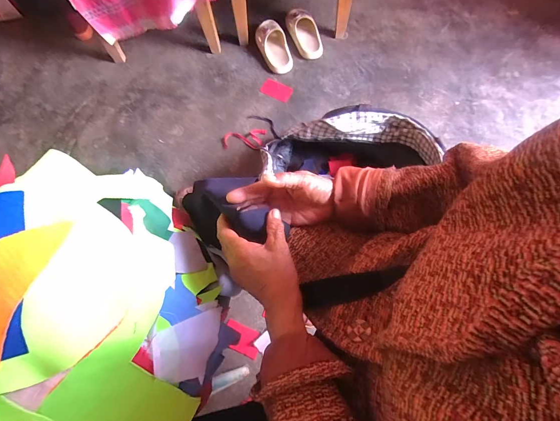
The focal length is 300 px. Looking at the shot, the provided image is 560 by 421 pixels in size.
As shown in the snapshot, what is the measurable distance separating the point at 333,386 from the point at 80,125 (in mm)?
1101

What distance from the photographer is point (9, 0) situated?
3.595ft

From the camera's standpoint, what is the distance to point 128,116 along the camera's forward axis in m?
0.995

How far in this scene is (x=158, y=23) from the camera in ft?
2.941

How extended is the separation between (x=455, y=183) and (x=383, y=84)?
2.548 ft

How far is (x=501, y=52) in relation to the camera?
40.44 inches

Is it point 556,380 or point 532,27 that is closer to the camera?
point 556,380

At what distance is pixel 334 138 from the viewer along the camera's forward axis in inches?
30.96

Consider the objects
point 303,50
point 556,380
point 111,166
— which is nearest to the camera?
point 556,380

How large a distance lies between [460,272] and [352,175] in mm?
204

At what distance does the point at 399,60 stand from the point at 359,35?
0.175m

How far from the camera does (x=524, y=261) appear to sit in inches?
7.26

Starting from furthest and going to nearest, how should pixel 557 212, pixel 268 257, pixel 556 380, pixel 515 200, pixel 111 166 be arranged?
pixel 111 166, pixel 268 257, pixel 515 200, pixel 557 212, pixel 556 380

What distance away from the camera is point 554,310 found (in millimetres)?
135

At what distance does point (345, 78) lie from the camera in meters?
1.028

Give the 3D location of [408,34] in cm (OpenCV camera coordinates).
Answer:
(47.1, -64.1, 109.7)

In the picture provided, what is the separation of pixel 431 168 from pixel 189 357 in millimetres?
357

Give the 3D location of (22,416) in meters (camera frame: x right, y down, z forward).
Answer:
(-0.201, 0.160, 0.236)

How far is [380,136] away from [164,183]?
0.642 metres

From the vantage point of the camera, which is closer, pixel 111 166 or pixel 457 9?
pixel 111 166

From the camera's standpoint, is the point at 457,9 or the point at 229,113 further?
the point at 457,9

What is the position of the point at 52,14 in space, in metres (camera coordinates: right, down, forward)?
(-0.866, -0.744, 1.156)

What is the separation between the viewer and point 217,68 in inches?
41.75
